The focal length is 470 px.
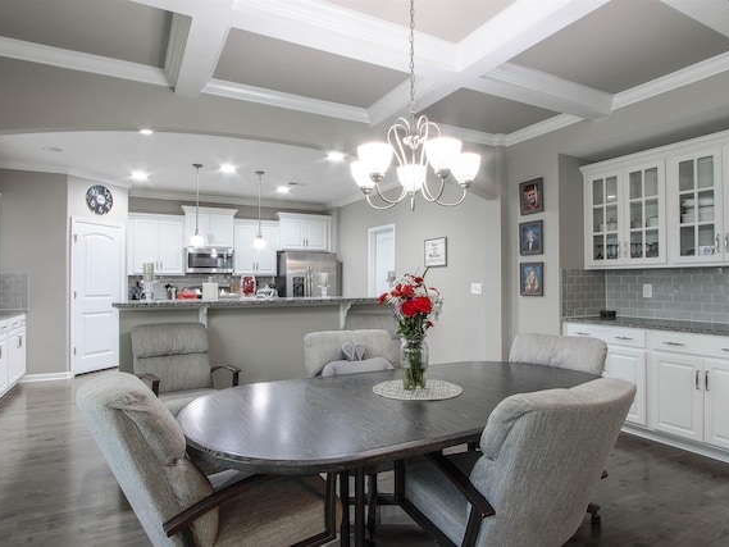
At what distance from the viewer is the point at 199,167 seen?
19.0 ft

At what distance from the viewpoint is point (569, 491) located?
4.69 feet

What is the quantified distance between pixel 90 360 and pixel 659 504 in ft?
21.1

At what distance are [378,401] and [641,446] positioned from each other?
2499mm

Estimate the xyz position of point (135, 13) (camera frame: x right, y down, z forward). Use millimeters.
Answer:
(-1174, -1334, 2450)

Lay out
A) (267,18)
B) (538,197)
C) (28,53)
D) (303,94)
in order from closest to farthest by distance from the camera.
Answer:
(267,18) < (28,53) < (303,94) < (538,197)

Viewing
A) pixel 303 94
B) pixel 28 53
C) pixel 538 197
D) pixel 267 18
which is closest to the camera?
pixel 267 18

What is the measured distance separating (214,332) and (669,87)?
3.81m

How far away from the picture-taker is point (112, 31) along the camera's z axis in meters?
2.63

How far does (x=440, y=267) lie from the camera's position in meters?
5.66

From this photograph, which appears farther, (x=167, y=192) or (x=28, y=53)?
(x=167, y=192)

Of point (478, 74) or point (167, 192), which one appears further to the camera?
point (167, 192)

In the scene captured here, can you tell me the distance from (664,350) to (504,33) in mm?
2472

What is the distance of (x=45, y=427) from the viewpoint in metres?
3.98

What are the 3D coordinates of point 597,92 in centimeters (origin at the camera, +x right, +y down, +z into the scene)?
(175, -136, 344)

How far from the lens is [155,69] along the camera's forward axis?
309 cm

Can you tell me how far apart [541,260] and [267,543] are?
136 inches

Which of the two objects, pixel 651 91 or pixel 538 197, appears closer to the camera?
pixel 651 91

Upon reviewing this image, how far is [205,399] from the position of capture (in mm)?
2063

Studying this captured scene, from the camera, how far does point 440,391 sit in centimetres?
210

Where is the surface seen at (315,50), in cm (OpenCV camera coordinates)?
(-29, -135, 284)

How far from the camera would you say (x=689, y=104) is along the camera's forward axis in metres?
3.11

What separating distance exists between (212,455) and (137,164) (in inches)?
204
